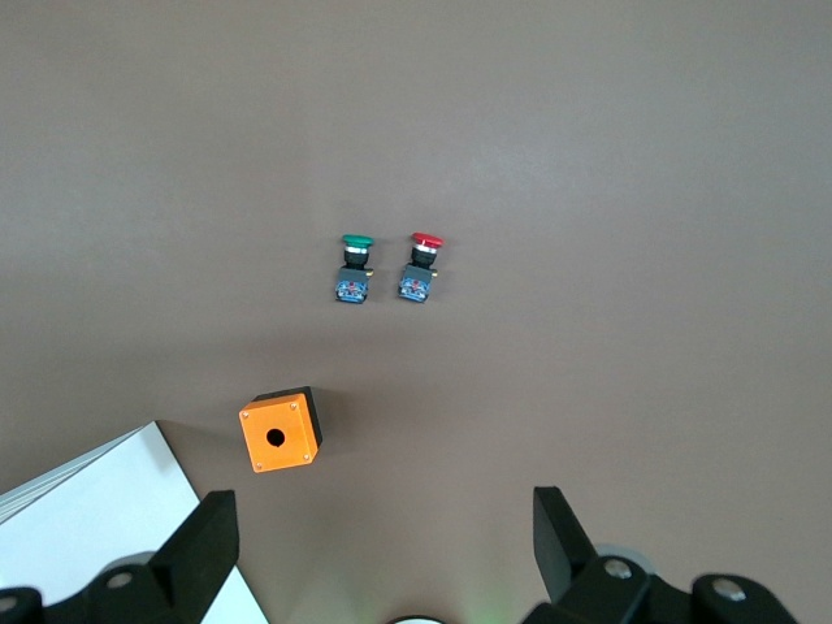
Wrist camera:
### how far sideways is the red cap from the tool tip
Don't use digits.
right: thirty millimetres

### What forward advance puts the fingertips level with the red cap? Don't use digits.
four hundred thirty-six millimetres

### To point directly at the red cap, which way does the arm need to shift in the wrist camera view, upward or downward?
up

